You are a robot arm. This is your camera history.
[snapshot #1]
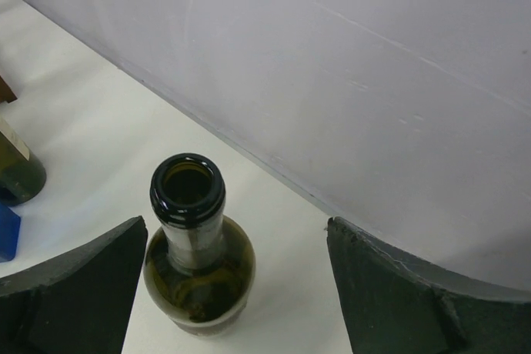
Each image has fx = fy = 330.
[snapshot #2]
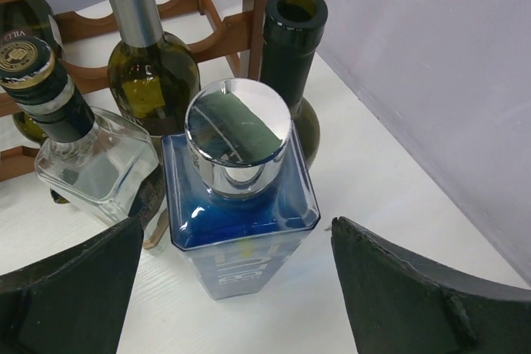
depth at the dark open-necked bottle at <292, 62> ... 0.165 metres
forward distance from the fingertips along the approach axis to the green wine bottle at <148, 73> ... 0.136 metres
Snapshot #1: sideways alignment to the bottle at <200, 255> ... 0.017 metres to the left
